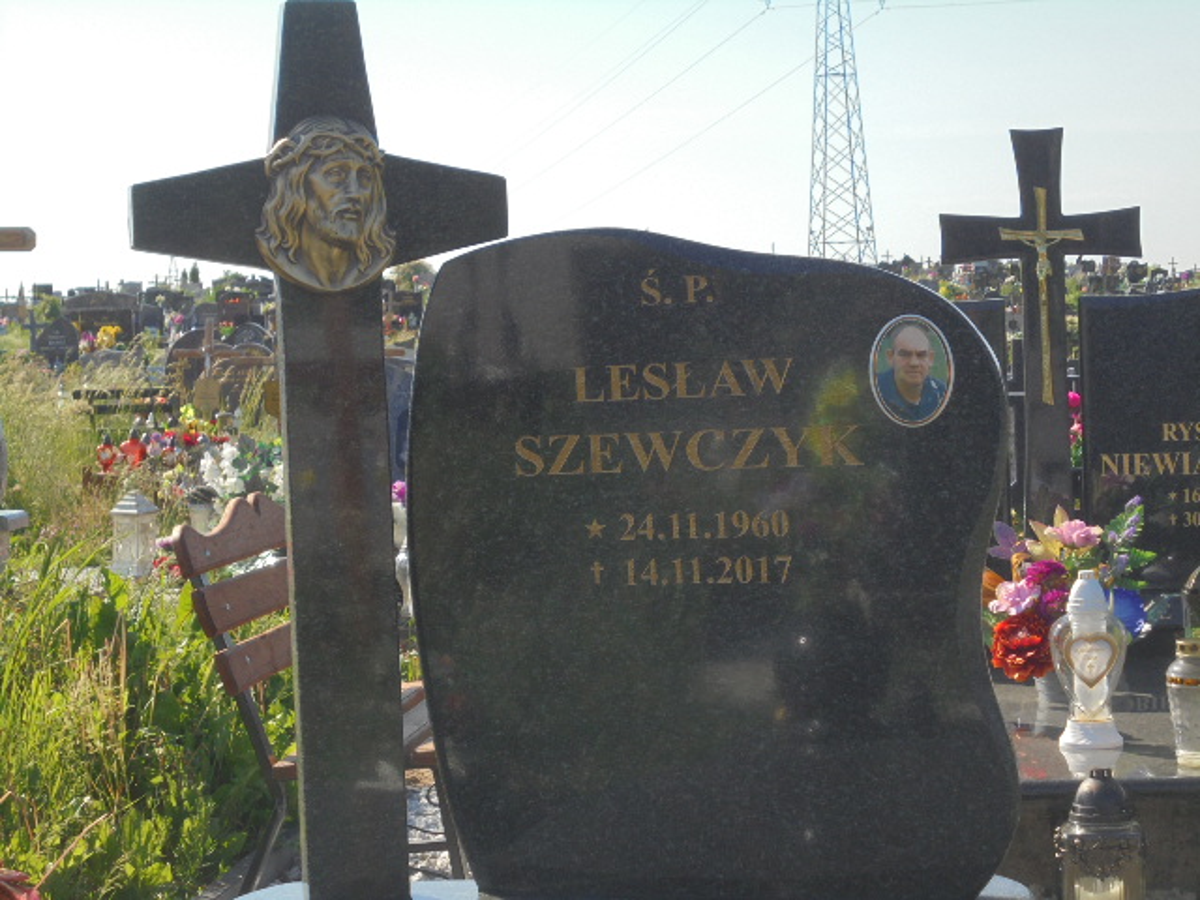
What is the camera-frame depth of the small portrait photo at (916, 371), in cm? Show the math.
Edge pixels: (912, 316), (912, 426)
Actual size across the line of sight ≈ 12.3 cm
Apparent size = 426 - 316 = 110 px
Focal length ≈ 2530 px
Depth = focal length * actual size / apparent size = 2530 * 12.3 / 110 = 282.9 cm
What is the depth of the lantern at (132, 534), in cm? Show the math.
Edge pixels: (133, 489), (133, 578)
Actual size across the line of sight ≈ 29.3 cm
Apparent size = 578 - 489 = 89 px
Depth = focal length * actual size / apparent size = 2530 * 29.3 / 89 = 832.9 cm
